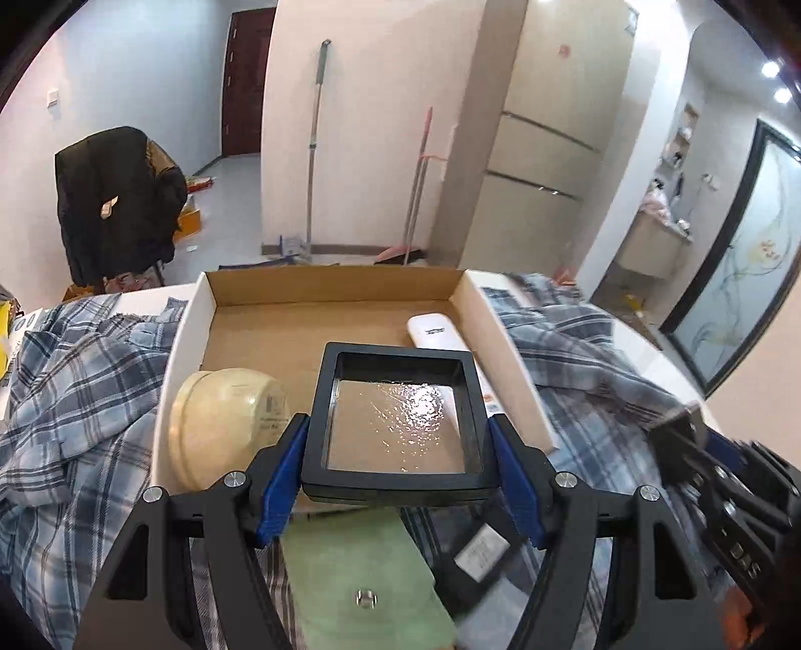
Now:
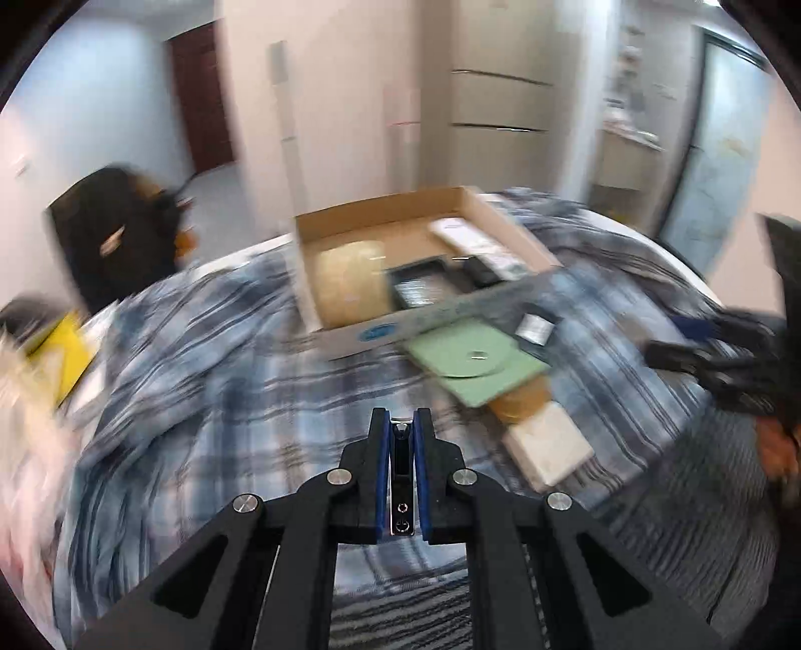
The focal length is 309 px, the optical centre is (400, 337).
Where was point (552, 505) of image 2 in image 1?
on the gripper
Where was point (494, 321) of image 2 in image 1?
[426, 514]
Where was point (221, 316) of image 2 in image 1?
[99, 391]
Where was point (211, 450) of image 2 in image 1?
[63, 554]
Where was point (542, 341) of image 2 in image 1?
[479, 574]
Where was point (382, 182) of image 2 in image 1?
[397, 216]
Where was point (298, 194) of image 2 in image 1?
[309, 207]
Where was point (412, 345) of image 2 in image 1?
[284, 546]
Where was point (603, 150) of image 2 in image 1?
[635, 232]
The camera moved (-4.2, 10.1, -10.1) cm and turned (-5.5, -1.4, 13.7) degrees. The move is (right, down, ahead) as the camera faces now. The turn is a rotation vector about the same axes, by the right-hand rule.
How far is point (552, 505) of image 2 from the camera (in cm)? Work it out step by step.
In image 1: it moves with the camera, so can't triangulate
Depth by eye ≈ 6.2 cm
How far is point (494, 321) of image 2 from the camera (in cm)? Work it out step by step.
In image 1: (426, 514)
Lens distortion: too large to triangulate
Depth by eye ≈ 27.7 cm
